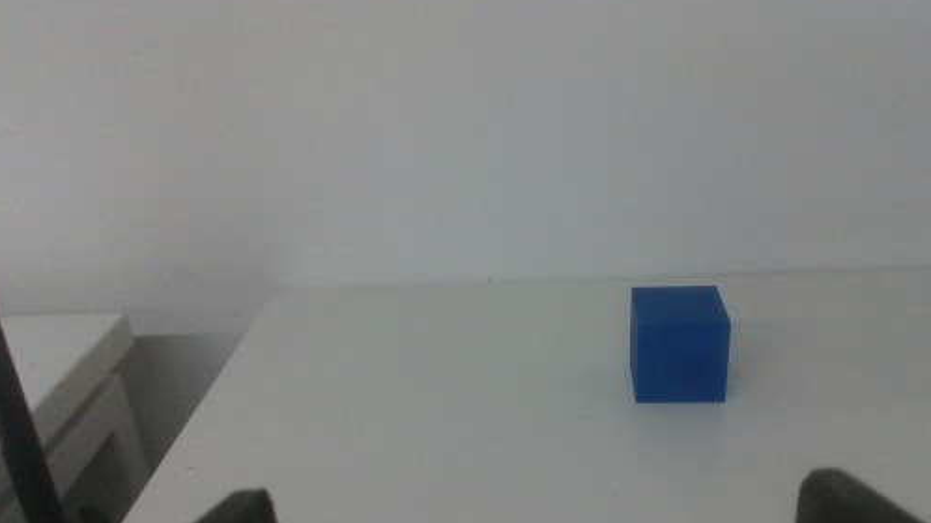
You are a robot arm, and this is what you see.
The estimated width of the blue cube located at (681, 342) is 0.054 metres.
